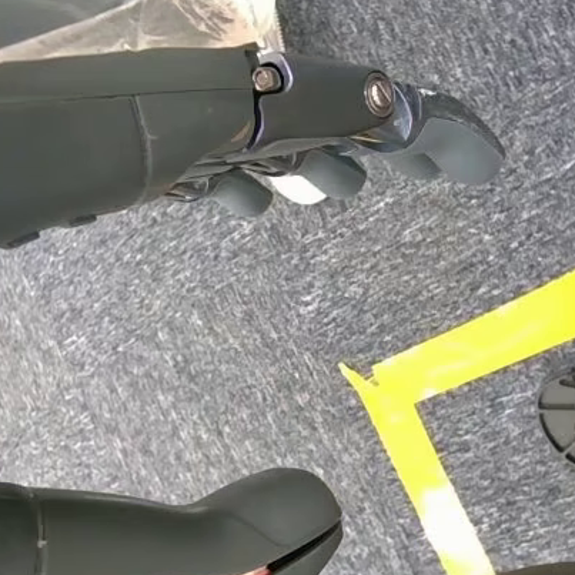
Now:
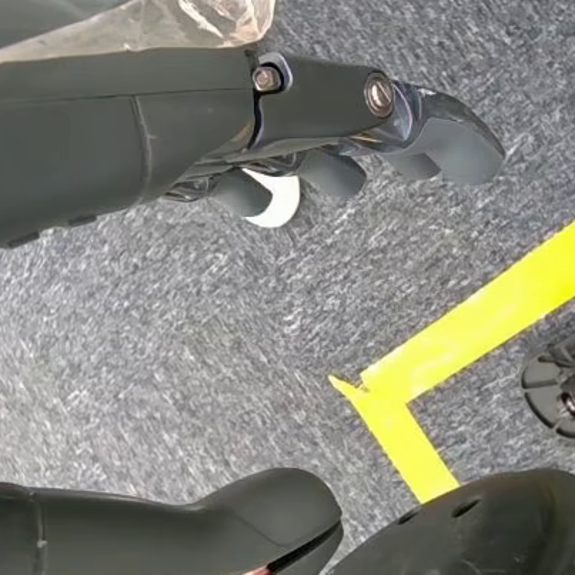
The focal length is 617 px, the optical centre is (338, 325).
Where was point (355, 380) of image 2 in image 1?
[366, 371]
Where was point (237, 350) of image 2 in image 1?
[248, 322]
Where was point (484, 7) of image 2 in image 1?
[565, 11]
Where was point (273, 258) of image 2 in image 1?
[299, 235]
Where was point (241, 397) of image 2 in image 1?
[245, 370]
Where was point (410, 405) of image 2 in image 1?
[418, 406]
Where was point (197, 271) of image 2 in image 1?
[218, 236]
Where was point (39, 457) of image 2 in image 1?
[26, 396]
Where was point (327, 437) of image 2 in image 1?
[327, 424]
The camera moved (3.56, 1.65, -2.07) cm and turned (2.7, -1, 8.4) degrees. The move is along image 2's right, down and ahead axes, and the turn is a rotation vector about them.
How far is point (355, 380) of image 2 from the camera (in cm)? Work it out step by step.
Match in image 1: (366, 371)
Lens distortion: small
Without the rotation = (366, 371) rotated by (-2.7, 1, -8.4) degrees = (386, 395)
Shift in x = 386 - 355 = 31 px
Pixels from centre = 386 - 338 = 48 px
Depth = (focal length * move right - pixels from centre * move ahead) / shift = (617 * 3.56 - 48 * (-2.07)) / 31 = (2196.52 - (-99.36)) / 31 = 2295.88 / 31 = 74.1 cm
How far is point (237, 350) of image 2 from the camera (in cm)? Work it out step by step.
Match in image 1: (248, 322)
Lens distortion: small
Without the rotation = (248, 322) rotated by (-2.7, 1, -8.4) degrees = (261, 363)
Shift in x = 261 - 237 = 24 px
Pixels from centre = 261 - 338 = -77 px
Depth = (focal length * move right - pixels from centre * move ahead) / shift = (617 * 3.56 - (-77) * (-2.07)) / 24 = (2196.52 - 159.39) / 24 = 2037.13 / 24 = 84.9 cm
